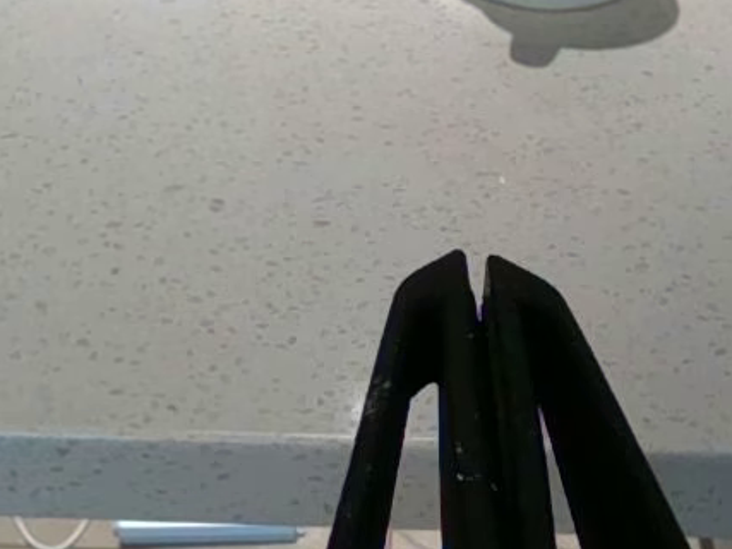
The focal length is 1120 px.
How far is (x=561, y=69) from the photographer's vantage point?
0.49m

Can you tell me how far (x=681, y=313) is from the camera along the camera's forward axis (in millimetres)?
363

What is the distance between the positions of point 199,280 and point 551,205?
0.13 meters

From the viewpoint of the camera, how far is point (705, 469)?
317mm

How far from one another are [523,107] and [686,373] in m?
0.16

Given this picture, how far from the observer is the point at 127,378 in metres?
0.34

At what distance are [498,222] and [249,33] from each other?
17.6cm

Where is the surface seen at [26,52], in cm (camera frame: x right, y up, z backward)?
(-15.0, 9.7, -50.2)

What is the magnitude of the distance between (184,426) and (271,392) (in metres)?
0.03

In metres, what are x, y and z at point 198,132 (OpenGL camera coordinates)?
(-0.067, 0.055, -0.448)

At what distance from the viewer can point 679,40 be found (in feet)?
1.68

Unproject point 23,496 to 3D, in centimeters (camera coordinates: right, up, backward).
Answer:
(-10.4, -6.8, -33.4)

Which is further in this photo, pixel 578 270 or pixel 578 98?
pixel 578 98

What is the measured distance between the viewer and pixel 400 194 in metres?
0.42

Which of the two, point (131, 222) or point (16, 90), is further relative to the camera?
point (16, 90)

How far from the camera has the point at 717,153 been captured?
43.7 centimetres

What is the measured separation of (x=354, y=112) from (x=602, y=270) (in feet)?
0.43

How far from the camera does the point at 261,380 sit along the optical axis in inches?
13.31

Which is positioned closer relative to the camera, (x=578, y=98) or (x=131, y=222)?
(x=131, y=222)

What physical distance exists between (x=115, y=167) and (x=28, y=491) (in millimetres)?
144

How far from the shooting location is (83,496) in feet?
1.09
